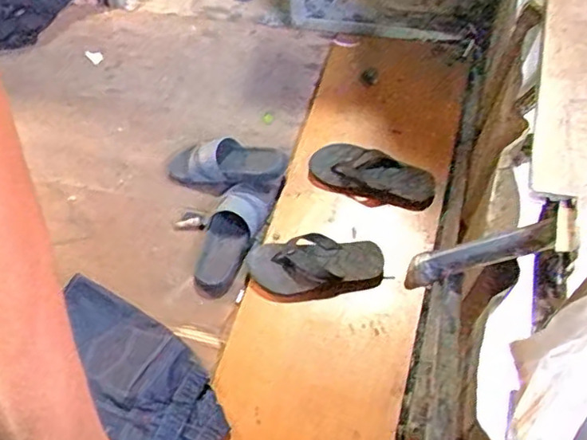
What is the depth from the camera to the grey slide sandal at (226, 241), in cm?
135.7
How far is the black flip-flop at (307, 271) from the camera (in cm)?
130.1
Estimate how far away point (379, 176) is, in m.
1.371
